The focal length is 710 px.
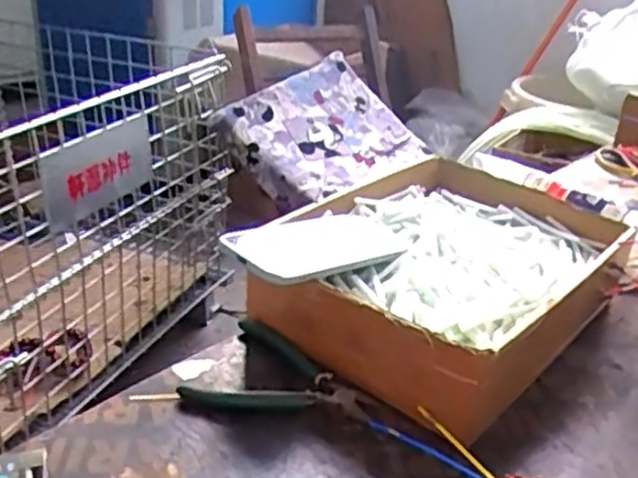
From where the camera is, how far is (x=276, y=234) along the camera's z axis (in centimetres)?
63.1

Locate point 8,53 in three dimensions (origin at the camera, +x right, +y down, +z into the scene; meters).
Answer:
(-0.821, -0.491, 1.890)

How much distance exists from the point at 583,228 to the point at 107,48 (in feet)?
3.748

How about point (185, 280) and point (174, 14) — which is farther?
point (174, 14)

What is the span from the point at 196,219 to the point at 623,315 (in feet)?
3.079

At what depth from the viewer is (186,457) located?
1.651 feet

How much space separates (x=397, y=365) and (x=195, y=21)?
1.634 meters

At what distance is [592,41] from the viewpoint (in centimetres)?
143.9

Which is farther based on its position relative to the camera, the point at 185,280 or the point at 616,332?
the point at 185,280

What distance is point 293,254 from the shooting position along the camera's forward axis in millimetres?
648

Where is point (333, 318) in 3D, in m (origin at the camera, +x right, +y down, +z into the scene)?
(0.011, 0.064, 0.569)

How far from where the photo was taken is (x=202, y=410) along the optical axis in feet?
1.802

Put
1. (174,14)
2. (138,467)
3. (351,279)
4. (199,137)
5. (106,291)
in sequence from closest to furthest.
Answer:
(138,467)
(351,279)
(106,291)
(199,137)
(174,14)

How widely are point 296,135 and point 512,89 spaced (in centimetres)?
79.6

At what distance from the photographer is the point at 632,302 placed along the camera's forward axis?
74.0cm

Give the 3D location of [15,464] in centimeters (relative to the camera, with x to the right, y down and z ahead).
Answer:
(-20.0, 14.9, 47.0)

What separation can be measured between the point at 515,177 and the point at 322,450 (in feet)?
1.337

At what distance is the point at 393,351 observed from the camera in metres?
0.532

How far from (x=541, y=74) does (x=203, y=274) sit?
1.007 m

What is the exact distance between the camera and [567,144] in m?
1.495

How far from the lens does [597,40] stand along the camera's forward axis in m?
1.430

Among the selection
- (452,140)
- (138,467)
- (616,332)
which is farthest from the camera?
(452,140)
